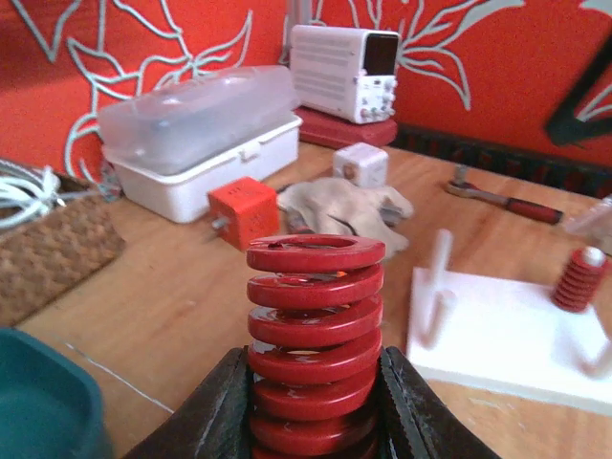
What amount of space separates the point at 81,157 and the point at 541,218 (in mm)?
630

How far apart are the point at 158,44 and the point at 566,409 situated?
662 mm

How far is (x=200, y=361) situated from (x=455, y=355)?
21.1 cm

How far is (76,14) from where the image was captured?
46.7 cm

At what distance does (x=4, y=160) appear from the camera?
1.188 ft

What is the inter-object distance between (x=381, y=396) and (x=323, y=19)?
2.642ft

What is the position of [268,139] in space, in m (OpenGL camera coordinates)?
(-0.065, 0.138, -0.543)

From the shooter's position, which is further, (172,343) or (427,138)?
(427,138)

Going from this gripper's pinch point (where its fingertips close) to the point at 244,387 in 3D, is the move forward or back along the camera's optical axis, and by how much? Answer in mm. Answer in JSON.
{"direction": "back", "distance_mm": 19}

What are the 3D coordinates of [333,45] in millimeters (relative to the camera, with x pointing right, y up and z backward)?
(35, 316, -621)

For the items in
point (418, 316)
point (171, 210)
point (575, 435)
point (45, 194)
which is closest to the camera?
point (575, 435)

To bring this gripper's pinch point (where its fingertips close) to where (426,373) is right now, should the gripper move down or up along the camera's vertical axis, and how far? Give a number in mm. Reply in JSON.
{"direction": "down", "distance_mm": 77}

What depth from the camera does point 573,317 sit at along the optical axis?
32.4cm

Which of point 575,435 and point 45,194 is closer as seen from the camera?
point 575,435

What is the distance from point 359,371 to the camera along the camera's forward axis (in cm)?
7.6

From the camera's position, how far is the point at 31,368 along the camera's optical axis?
0.270 m

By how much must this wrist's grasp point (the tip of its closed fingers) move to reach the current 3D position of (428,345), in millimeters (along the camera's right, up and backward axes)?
(93, -56, -203)

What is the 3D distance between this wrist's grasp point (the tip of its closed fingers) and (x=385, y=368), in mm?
24

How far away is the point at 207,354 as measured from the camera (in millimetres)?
321

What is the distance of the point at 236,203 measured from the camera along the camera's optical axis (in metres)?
0.413

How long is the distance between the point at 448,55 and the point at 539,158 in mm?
230

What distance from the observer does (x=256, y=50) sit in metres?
0.715

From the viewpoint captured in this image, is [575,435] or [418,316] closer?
[575,435]

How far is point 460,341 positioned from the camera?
0.307 meters

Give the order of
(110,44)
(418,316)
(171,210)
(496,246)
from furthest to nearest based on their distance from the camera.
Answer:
1. (110,44)
2. (171,210)
3. (496,246)
4. (418,316)

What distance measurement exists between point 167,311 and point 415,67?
23.29 inches

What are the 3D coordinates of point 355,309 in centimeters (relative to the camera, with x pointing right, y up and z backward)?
(0.9, -1.5, -7.7)
